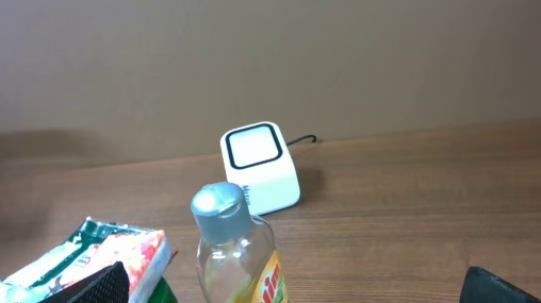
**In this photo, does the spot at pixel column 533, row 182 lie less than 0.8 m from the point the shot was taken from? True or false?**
True.

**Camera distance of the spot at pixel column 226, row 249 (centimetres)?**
The camera is 18.8 cm from the spot at pixel column 226, row 249.

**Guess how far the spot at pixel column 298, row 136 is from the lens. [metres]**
Somewhere near 0.641 m.

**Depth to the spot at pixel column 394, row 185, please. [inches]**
Approximately 18.0 in.

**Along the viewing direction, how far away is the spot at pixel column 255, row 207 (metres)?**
I'd estimate 0.463 m.

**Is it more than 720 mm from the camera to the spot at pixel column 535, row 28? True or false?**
False.

